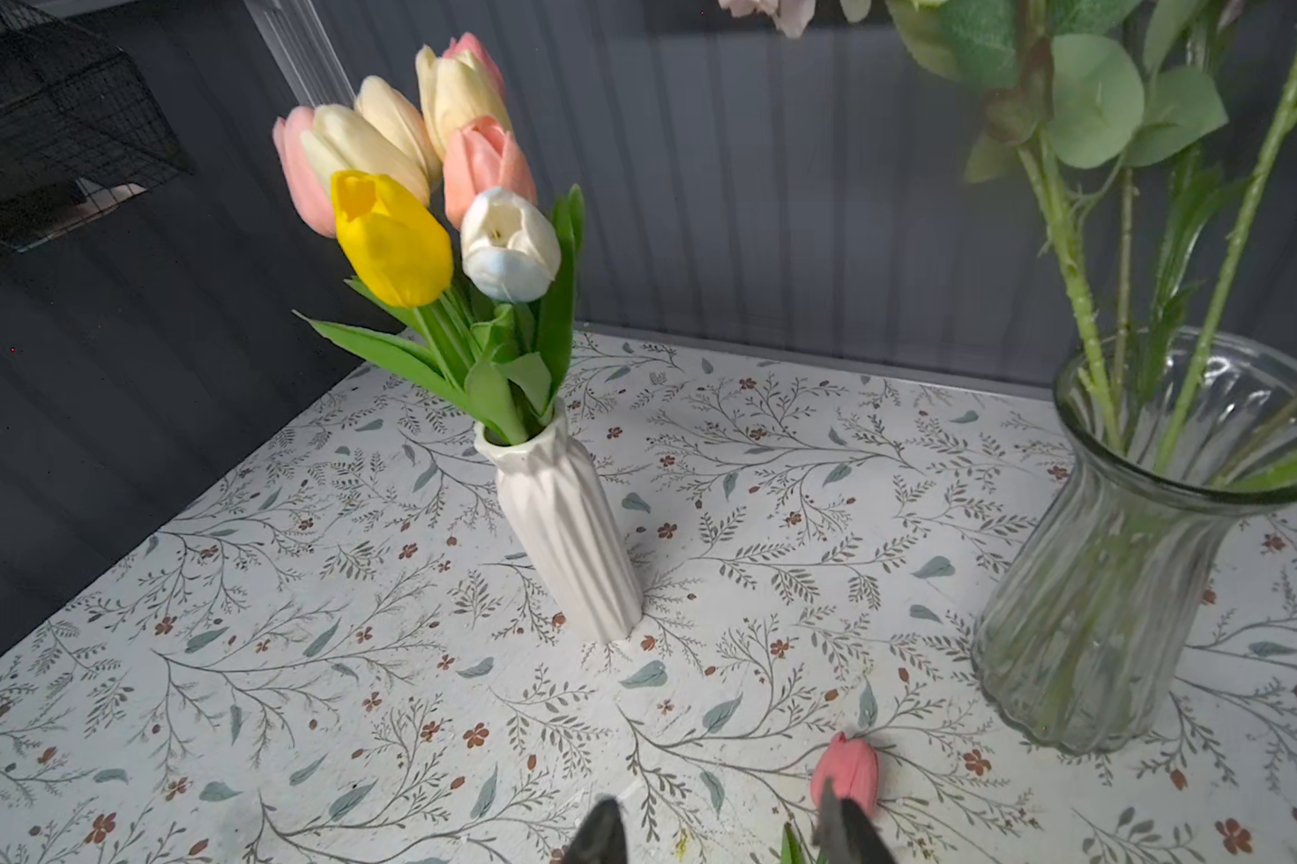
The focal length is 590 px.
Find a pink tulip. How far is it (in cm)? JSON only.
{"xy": [485, 157], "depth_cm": 21.1}
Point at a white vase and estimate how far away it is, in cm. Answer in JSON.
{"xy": [555, 506], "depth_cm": 34.4}
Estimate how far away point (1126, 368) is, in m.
0.258
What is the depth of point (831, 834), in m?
0.085
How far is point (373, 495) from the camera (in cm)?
58.9
